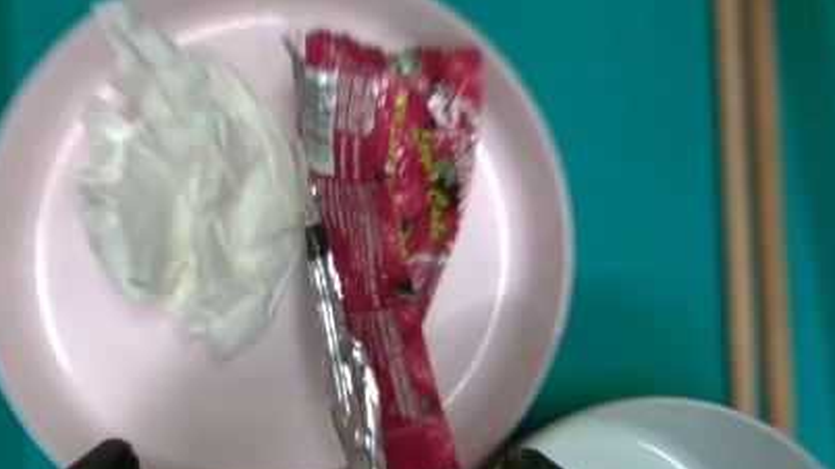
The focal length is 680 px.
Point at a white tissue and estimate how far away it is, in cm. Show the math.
Pixel: (190, 187)
Opposite edges: (179, 321), (203, 52)
Size in pixels = sqrt((203 - 179)^2 + (321 - 52)^2) = 270 px
Physical size ≈ 8.2 cm
Depth = focal length * physical size / size in pixels = 680 * 8.2 / 270 = 20.7 cm
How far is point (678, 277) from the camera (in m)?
0.230
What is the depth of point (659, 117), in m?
0.235
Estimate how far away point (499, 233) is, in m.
0.220
